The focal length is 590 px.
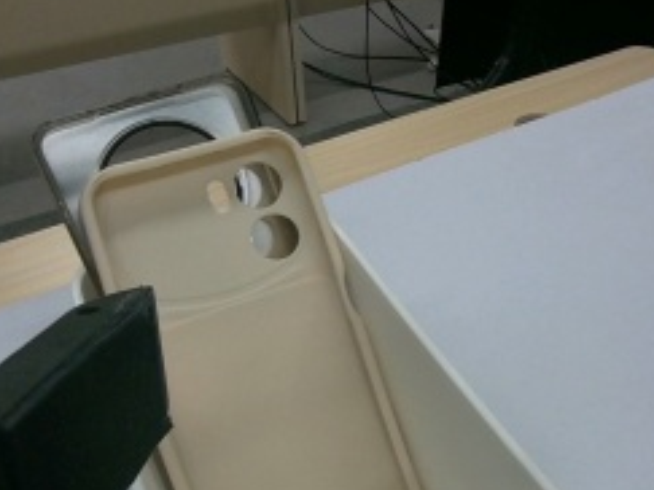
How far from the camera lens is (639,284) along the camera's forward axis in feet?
1.09

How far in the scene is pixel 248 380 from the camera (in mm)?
218

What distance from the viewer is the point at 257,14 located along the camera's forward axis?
1.65 metres

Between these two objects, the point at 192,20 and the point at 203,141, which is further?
the point at 192,20

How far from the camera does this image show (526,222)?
1.258 feet

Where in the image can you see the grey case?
(149, 135)

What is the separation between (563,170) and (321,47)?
1954 mm

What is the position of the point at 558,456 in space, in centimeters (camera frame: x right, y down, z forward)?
(10.3, 9.4, 24.8)

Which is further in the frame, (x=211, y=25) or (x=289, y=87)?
(x=289, y=87)

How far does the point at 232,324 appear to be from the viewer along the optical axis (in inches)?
8.70

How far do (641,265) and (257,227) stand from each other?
9.76 inches

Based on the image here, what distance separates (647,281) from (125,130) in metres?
0.29

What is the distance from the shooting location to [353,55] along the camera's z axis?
7.270 ft

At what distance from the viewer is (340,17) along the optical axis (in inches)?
86.72

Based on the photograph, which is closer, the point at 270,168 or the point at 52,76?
the point at 270,168

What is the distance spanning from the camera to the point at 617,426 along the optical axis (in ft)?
0.85

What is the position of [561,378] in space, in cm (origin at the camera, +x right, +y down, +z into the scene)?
(11.8, 6.7, 28.3)

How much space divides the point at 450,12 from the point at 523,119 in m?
1.09

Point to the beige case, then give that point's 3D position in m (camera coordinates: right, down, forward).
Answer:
[270, 391], at (-0.021, 0.055, 0.219)
